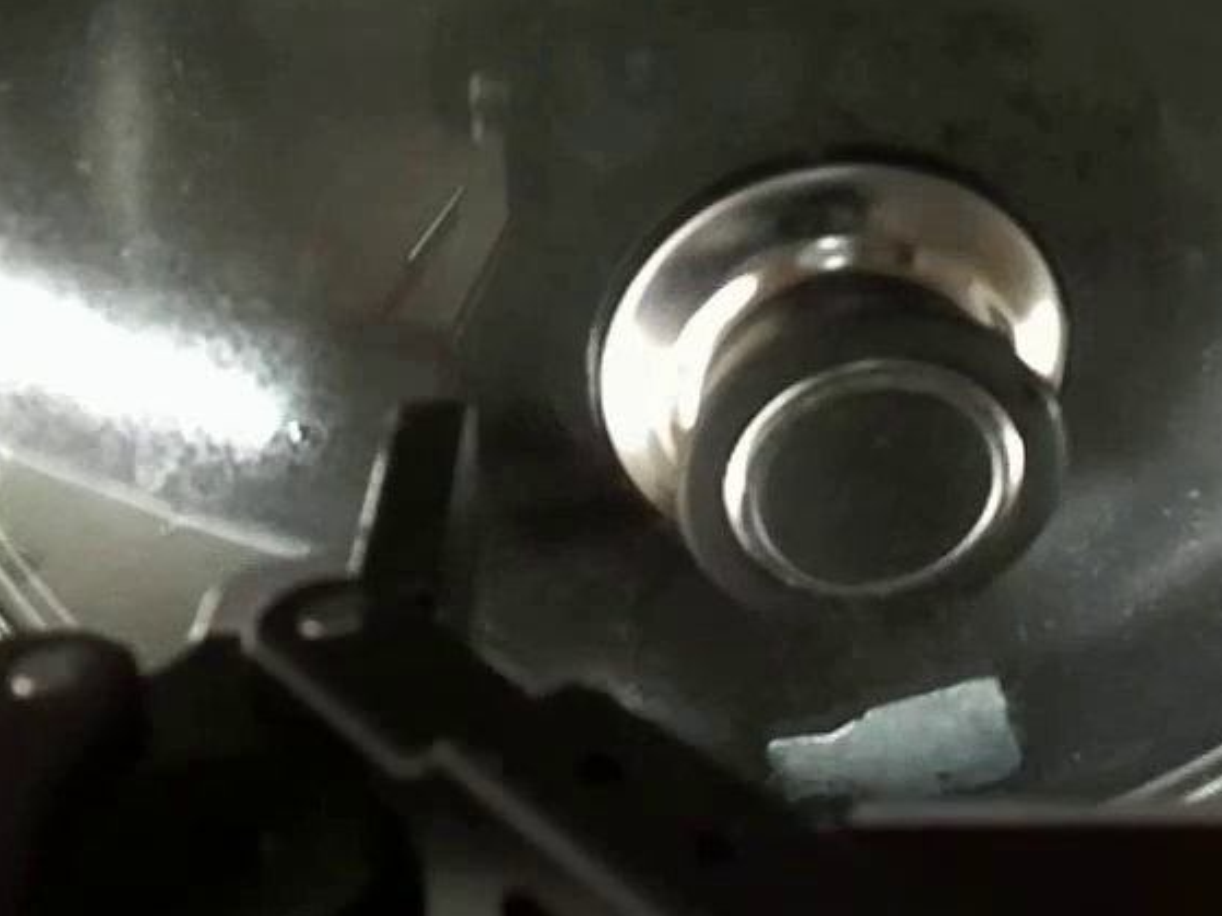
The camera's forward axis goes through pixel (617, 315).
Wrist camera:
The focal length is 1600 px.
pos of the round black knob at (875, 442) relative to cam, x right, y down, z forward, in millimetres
(29, 15, 181)
